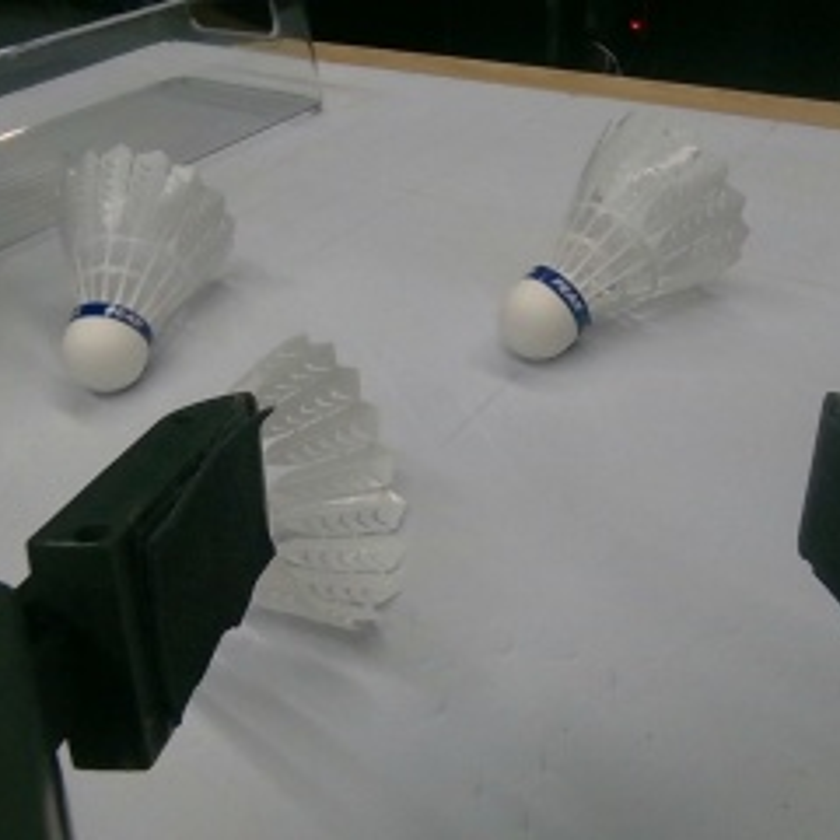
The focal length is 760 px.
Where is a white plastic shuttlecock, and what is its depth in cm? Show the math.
Position in the image: (330, 582)
Endpoints: (306, 340), (339, 625)
Size in pixels = sqrt((339 - 306)^2 + (625 - 340)^2) = 287 px
True size: about 6.3 cm
Distance from the camera = focal length * true size / size in pixels = 760 * 6.3 / 287 = 16.7 cm
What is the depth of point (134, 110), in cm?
36.1
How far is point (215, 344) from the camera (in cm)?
26.7
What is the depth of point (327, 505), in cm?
17.1
